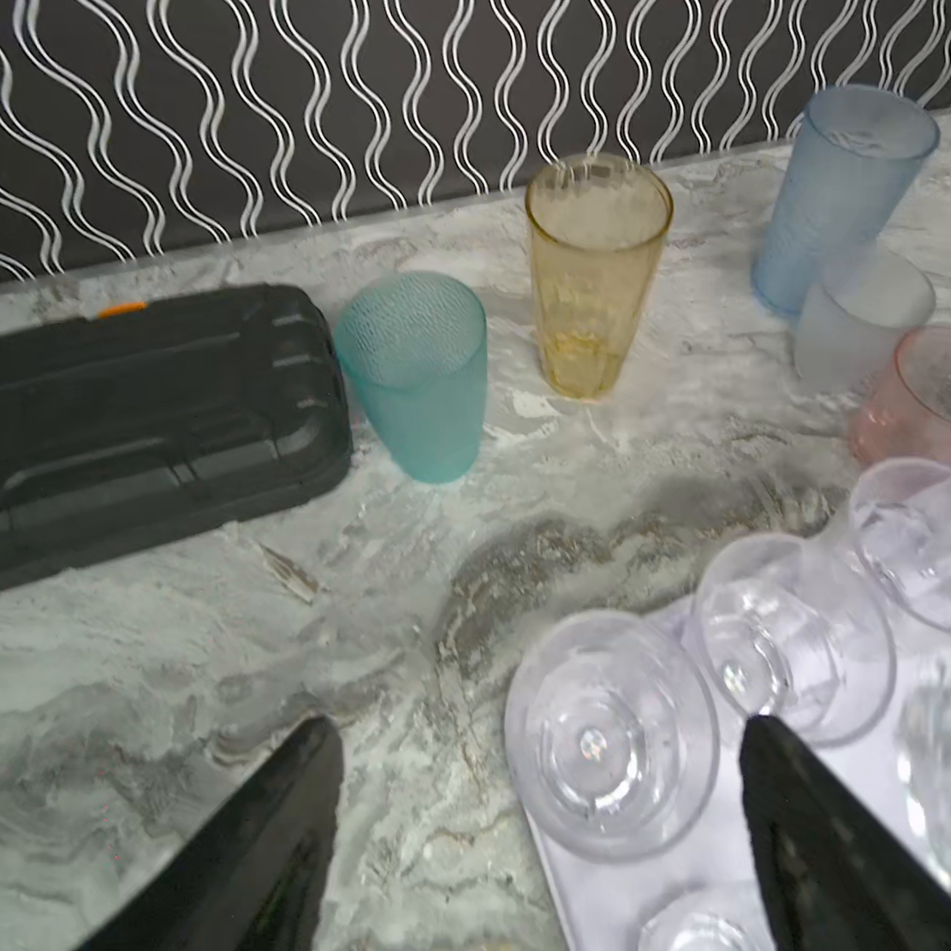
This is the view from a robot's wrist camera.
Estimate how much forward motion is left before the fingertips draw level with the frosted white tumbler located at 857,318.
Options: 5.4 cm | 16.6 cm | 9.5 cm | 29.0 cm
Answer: 29.0 cm
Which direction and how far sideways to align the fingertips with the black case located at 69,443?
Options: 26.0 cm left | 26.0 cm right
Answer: 26.0 cm left
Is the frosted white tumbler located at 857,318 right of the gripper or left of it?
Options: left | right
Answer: right
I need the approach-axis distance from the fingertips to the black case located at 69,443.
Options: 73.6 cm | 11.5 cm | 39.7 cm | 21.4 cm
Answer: 21.4 cm
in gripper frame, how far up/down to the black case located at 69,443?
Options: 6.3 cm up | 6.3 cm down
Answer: 6.3 cm down
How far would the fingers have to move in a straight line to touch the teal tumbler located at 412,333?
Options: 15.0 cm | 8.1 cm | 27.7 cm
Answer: 27.7 cm
